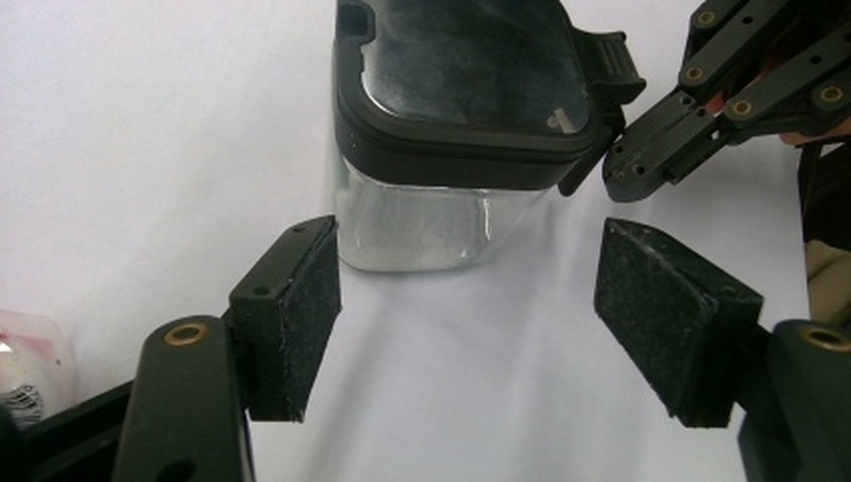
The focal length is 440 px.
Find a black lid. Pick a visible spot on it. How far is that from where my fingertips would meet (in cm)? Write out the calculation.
Where the fingertips would meet: pixel (465, 266), depth ≈ 11.2 cm
Black lid: pixel (468, 111), depth ≈ 11.0 cm
Ahead = object depth - fingertip depth = 11.0 - 11.2 = -0.2 cm
Right of the fingertips ≈ 0.1 cm
Down from the fingertips ≈ -3.9 cm
Distance = √(ahead² + right² + down²) = √((-0.2)² + 0.1² + (-3.9)²) = 3.9 cm
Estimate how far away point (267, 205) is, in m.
0.181
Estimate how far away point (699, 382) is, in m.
0.074
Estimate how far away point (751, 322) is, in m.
0.070
